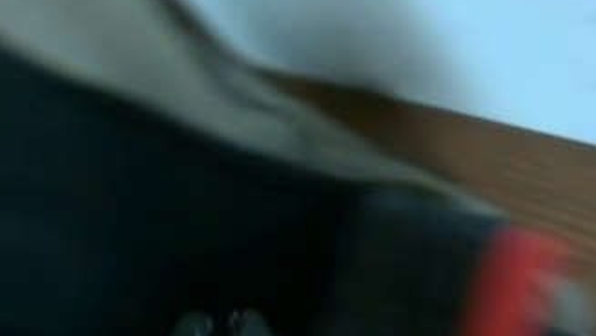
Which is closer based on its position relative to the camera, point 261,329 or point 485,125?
point 261,329

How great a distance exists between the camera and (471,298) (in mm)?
160

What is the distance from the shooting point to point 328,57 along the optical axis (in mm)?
314

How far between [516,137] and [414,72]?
6.9 centimetres

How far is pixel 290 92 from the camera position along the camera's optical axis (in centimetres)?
33.3

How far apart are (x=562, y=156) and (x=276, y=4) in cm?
17.0

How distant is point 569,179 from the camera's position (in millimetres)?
323

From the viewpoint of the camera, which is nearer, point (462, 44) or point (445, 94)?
point (462, 44)

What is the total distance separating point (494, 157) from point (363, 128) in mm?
69

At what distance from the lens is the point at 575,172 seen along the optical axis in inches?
12.81

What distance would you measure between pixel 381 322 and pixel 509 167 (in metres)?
0.180

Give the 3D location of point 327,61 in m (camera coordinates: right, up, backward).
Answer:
(0.015, 0.057, -0.317)

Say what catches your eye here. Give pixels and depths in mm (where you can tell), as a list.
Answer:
- striped waistband (511, 331): 154 mm
- black trousers (17, 256)

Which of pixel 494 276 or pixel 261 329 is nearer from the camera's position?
pixel 261 329

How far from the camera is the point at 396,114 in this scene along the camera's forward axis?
0.332 meters

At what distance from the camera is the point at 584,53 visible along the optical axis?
27.5cm

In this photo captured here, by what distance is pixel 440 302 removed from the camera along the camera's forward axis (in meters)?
0.164

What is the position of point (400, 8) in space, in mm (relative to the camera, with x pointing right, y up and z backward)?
(46, 73, -274)
